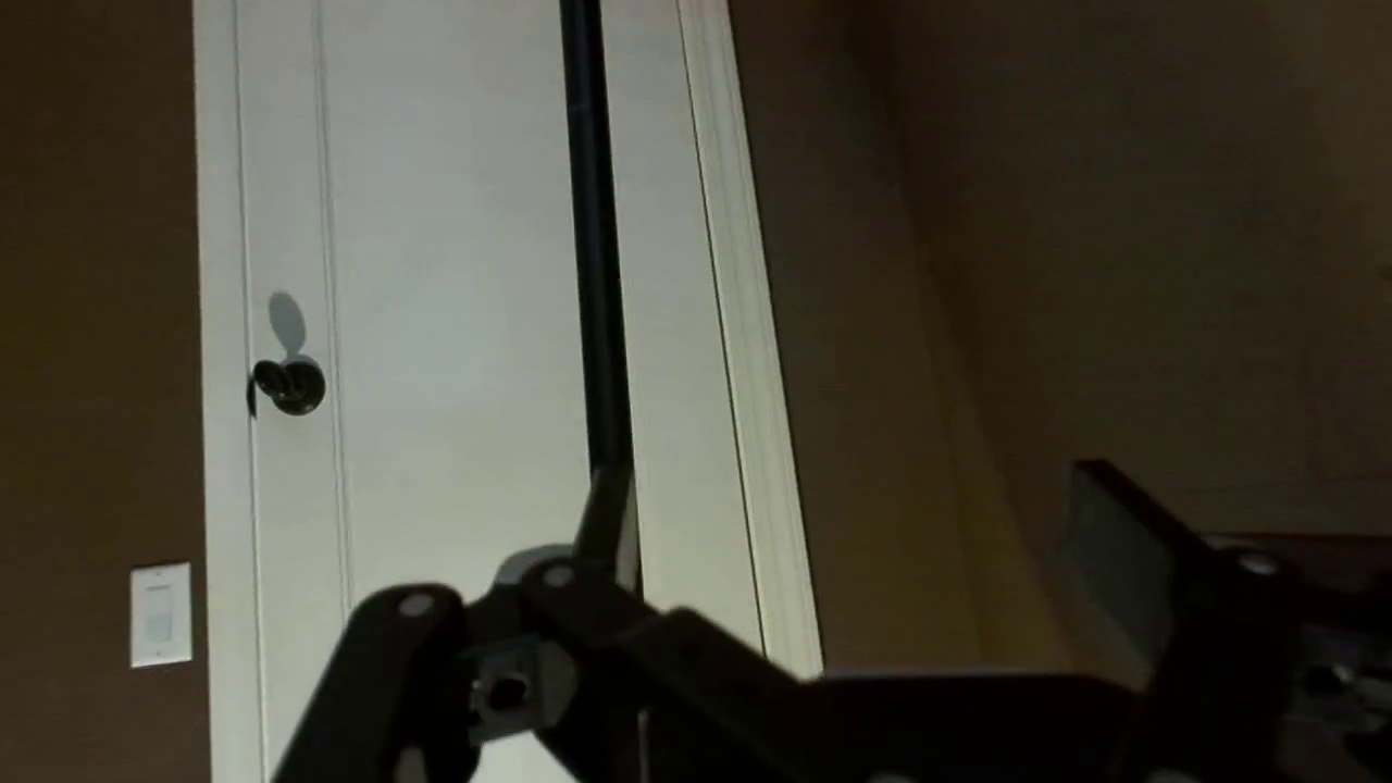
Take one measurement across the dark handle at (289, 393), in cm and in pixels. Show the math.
Real size: about 6.8 cm
Opposite edges: (289, 360), (289, 414)
Apparent size = 414 - 360 = 54 px
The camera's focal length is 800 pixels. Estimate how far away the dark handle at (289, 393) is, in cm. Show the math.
Depth = focal length * real size / apparent size = 800 * 6.8 / 54 = 100.7 cm
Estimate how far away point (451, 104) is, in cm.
104.3
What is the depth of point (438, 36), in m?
1.061
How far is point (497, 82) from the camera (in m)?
1.044
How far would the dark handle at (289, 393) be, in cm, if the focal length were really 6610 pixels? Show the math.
Depth = focal length * real size / apparent size = 6610 * 6.8 / 54 = 832.4 cm
